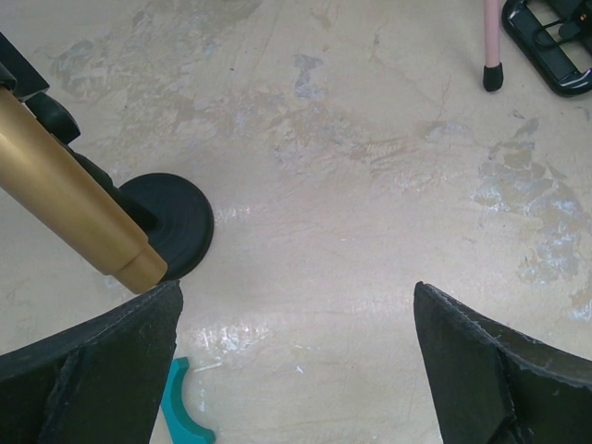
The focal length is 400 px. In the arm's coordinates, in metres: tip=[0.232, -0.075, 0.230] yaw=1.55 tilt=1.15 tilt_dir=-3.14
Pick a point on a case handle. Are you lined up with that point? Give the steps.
Case handle: at (570, 82)
Spot straight below the gripper: (317, 327)
Error right in the image ≈ 0.257 m
Error up in the image ≈ 0.240 m
Image right, in the arm's axes = (cos(yaw), sin(yaw)) = (cos(1.55), sin(1.55)) = (0.021, 1.000)
Image up, in the arm's axes = (-sin(yaw), cos(yaw)) = (-1.000, 0.021)
Move = error right × image right + error up × image up = 0.257 × (0.021, 1.000) + 0.240 × (-1.000, 0.021) = (-0.235, 0.262) m
Goal = tip + move = (0.232, -0.075) + (-0.235, 0.262) = (-0.003, 0.187) m
Length of the move = √((-0.235)² + 0.262²) = 0.352 m
Lined up (within 0.02 m)? 0.352 ≥ 0.02, so no
